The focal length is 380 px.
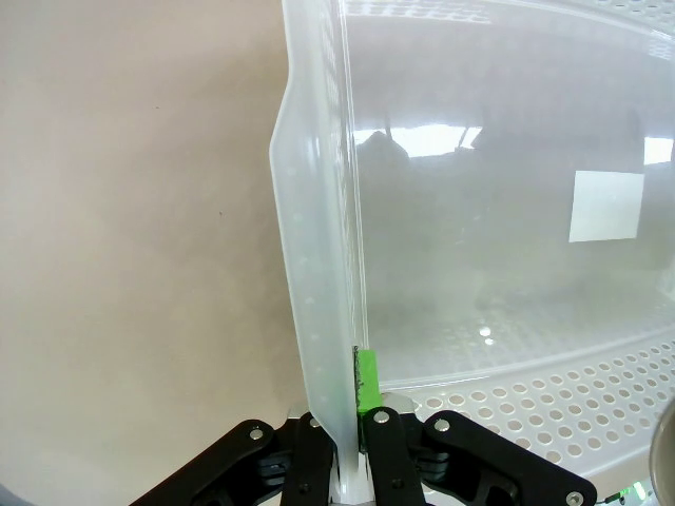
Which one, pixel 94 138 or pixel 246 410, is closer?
pixel 94 138

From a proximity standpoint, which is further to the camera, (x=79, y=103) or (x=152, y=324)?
(x=152, y=324)

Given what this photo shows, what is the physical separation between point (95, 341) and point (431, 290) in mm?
181

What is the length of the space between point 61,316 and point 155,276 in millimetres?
66

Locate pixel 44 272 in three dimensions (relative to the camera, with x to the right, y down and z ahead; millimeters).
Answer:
(-148, 6, 161)

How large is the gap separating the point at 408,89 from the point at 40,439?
322 mm

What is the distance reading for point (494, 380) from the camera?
202mm

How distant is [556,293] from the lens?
0.19 meters

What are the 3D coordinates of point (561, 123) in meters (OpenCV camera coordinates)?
(0.118, -0.070, 0.161)

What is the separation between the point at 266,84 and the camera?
0.492ft

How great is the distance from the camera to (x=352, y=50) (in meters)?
0.15

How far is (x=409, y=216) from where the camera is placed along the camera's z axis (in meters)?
0.17

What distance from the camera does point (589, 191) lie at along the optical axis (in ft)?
0.57

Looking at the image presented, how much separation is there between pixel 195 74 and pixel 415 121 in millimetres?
98

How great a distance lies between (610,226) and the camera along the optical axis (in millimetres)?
183

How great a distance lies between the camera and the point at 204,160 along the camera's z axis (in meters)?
0.16

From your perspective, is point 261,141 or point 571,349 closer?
point 261,141

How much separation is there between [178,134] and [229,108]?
0.03m

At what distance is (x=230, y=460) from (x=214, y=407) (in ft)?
0.42

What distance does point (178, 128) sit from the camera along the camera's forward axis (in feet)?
0.50

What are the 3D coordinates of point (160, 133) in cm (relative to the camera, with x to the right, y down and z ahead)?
(-7.4, -5.6, 15.1)
